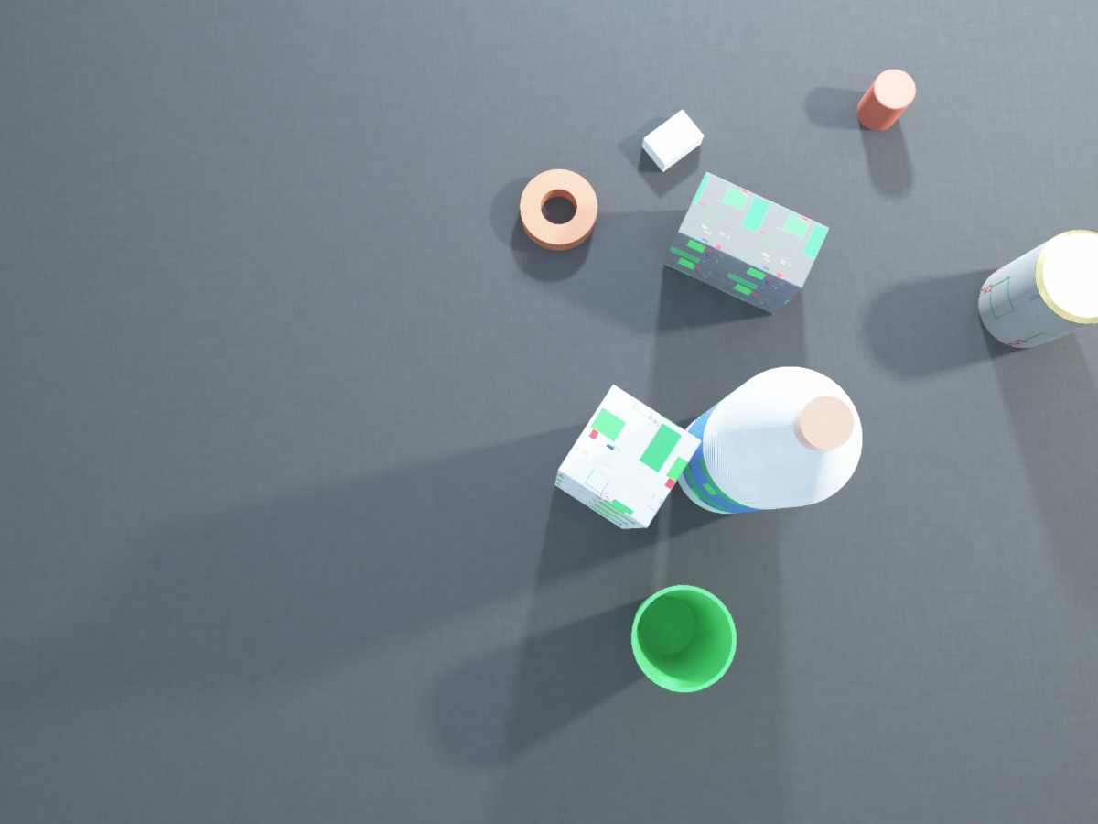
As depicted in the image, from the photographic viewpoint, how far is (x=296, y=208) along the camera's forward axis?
2.894ft

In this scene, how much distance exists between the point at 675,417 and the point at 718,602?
18.6 cm

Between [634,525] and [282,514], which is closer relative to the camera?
[634,525]

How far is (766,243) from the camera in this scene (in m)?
0.78

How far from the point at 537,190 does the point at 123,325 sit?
0.38 metres

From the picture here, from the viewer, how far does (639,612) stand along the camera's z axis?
2.409ft

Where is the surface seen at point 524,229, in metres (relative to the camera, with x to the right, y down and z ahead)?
(-0.021, -0.161, 0.878)

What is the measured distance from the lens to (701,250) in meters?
0.80

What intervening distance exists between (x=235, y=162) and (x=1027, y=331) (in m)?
0.69

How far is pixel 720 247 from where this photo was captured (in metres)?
0.78

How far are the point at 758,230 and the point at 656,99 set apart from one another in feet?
0.62

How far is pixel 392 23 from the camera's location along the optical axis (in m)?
0.90

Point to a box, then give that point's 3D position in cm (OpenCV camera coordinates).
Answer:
[626, 460], at (5.0, 3.2, 64.9)

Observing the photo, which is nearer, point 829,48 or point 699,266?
point 699,266

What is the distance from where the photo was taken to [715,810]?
32.38 inches

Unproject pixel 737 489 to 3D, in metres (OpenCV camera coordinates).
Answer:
(0.123, 0.050, 0.647)

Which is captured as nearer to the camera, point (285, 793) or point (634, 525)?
point (634, 525)

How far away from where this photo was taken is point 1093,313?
0.76 m

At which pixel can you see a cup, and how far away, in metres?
[683, 638], 0.835 metres
